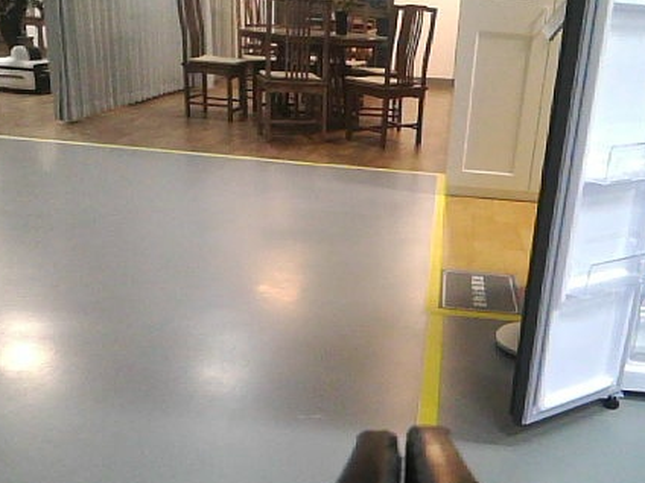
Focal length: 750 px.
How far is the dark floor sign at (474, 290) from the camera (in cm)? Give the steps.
Actual size: about 27.6 cm
Edges: (441, 288), (514, 294)
Apparent size = sqrt((514 - 441)^2 + (294 - 288)^2) = 73 px
Distance from the camera = focal length * actual size / apparent size = 750 * 27.6 / 73 = 283.6 cm
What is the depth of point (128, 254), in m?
2.998
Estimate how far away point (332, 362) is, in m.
2.219
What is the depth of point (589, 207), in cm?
169.4
